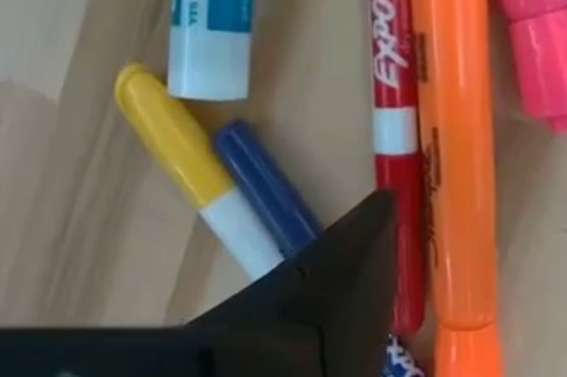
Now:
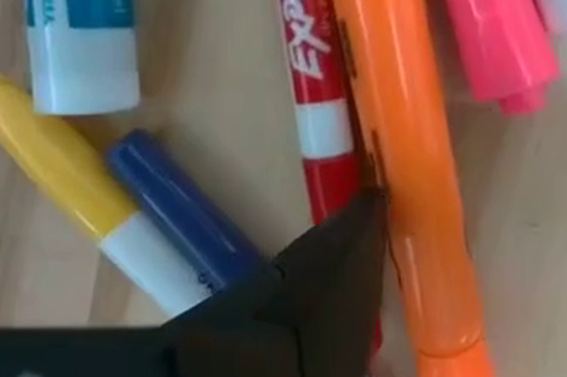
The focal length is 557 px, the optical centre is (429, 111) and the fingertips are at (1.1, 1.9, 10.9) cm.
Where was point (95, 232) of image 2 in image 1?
[198, 200]
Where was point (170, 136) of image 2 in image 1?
[265, 126]
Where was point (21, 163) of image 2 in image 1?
[144, 137]
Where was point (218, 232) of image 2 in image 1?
[295, 210]
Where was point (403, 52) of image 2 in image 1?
[466, 71]
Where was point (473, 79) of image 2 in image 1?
[527, 100]
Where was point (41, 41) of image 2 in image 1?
[181, 38]
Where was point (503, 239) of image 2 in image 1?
[537, 240]
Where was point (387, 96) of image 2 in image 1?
[448, 107]
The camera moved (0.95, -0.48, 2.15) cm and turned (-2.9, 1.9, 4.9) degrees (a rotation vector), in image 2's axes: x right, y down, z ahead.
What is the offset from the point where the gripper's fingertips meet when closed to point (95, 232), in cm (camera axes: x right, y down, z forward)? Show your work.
Match in image 1: (198, 200)
Lens distortion: small
Corrected for the turn = (198, 200) rotated by (2.9, -1.9, -4.9) degrees = (185, 193)
Shift in x = 185 − 95 = 90 px
Pixels from centre = 185 − 429 = -244 px
Depth = (focal length × move right − pixels from centre × move ahead) / shift = (557 × 0.95 − (-244) × 2.15) / 90 = (529.15 − (-524.6)) / 90 = 1053.75 / 90 = 11.7 cm
Right of the camera = (x − centre x) × depth / focal length = (95 − 429) × 11.7 / 557 = -7.0 cm
Down from the camera = (y − centre y) × depth / focal length = (232 − 111) × 11.7 / 557 = 2.5 cm
Offset = (right, down, depth) − fingertips = (-7.0, 2.5, 11.7) − (1.1, 1.9, 10.9) = (-8.1, 0.6, 0.8) cm
Would the fingertips close on that exact spot? no
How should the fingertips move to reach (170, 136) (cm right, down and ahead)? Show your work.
Match in image 1: (265, 126)
Lens distortion: small
Corrected for the turn = (265, 126) rotated by (2.9, -1.9, -4.9) degrees = (246, 113)
Shift in x = 246 − 170 = 76 px
Pixels from centre = 246 − 429 = -183 px
Depth = (focal length × move right − pixels from centre × move ahead) / shift = (557 × 0.95 − (-183) × 2.15) / 76 = (529.15 − (-393.45)) / 76 = 922.6 / 76 = 12.1 cm
Right of the camera = (x − centre x) × depth / focal length = (170 − 429) × 12.1 / 557 = -5.6 cm
Down from the camera = (y − centre y) × depth / focal length = (136 − 111) × 12.1 / 557 = 0.5 cm
Offset = (right, down, depth) − fingertips = (-5.6, 0.5, 12.1) − (1.1, 1.9, 10.9) = (-6.7, -1.4, 1.2) cm
Would the fingertips close on that exact spot? no
